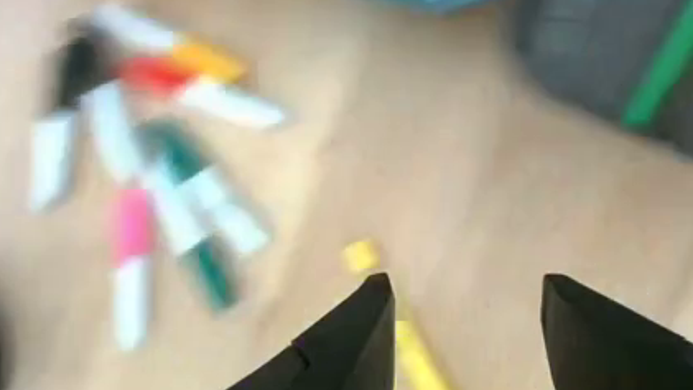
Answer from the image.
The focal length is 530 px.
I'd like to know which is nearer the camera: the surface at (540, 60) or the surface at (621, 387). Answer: The surface at (621, 387)
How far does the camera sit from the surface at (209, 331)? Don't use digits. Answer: Three hundred seven millimetres
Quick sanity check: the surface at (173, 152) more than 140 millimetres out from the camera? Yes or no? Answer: Yes
